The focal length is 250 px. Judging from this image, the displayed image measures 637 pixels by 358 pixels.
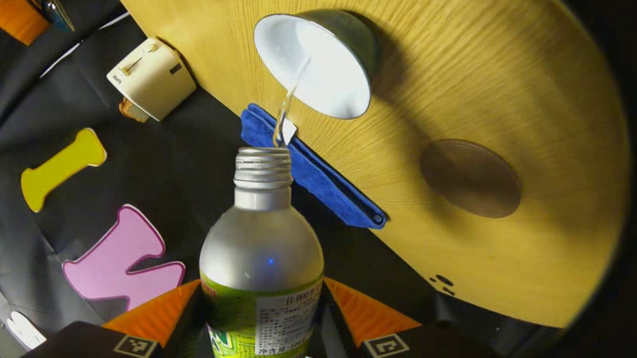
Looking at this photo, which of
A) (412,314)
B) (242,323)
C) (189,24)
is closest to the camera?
(242,323)

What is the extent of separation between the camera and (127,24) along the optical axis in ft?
1.146

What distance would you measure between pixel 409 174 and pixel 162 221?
1.478 ft

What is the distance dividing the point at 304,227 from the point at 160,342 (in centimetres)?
9.0

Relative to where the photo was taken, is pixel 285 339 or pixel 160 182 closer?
pixel 285 339

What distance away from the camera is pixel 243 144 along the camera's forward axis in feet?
1.712

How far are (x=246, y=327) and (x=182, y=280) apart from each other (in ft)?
1.245

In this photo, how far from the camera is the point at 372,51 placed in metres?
0.140

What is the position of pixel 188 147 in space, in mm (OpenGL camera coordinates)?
(-287, 80, -489)

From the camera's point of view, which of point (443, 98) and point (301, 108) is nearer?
point (443, 98)

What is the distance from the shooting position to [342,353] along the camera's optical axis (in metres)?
0.078

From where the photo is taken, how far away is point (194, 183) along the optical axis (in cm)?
46.2

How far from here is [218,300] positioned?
3.75 inches

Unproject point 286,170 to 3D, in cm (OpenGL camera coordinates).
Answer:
(-1.5, 0.4, -11.3)

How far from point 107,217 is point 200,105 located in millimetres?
383

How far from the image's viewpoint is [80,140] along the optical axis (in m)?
0.381

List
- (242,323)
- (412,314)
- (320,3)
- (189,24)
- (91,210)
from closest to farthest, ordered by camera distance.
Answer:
(242,323)
(320,3)
(189,24)
(91,210)
(412,314)

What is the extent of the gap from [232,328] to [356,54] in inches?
7.03

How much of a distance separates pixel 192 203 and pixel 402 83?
0.442 meters

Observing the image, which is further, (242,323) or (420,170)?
(420,170)

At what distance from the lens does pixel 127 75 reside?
33.5 cm

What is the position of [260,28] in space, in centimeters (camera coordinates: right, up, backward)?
(-3.3, 11.7, -13.5)

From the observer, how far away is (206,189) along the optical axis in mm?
464
